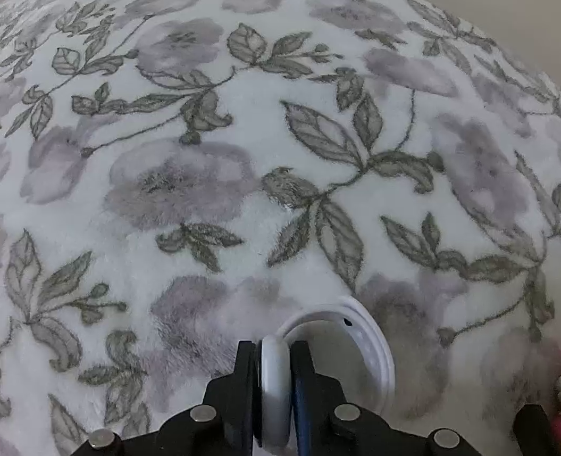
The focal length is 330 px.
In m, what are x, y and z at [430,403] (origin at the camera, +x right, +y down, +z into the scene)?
(0.066, 0.073, 0.116)

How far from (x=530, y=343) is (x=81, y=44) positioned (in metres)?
0.37

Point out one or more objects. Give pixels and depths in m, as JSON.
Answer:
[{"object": "floral blanket", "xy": [217, 125], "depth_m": 0.164}, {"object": "white watch", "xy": [273, 397], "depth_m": 0.083}]

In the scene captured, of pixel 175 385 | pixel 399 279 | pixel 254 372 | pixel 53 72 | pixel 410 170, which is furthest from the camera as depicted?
pixel 53 72

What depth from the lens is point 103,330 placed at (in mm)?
121

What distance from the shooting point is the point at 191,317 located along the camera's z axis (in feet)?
0.41

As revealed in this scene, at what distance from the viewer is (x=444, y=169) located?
160 millimetres

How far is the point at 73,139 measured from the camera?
161 millimetres

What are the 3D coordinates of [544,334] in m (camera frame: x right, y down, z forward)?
(0.146, 0.052, 0.128)

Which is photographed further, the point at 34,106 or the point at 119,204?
the point at 34,106

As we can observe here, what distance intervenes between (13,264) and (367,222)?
182 mm

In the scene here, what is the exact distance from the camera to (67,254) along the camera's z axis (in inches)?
5.27

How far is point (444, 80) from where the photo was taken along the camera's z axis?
0.19 meters

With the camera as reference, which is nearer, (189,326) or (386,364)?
(386,364)

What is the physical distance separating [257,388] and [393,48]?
0.747ft

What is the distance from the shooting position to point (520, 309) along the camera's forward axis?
13.3 cm

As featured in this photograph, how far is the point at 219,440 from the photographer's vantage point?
63 mm

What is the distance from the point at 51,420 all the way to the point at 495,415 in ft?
0.69
